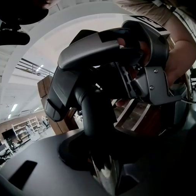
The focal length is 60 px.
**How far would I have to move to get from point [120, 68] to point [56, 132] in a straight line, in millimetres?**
588 millimetres.

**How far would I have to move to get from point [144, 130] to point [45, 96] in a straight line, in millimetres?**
1063 millimetres.

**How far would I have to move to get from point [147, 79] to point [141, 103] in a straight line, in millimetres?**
966 millimetres.

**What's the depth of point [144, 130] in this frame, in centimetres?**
52.8 centimetres.

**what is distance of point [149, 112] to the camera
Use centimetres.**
51.8 centimetres.

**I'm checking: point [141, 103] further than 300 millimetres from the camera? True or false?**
True.

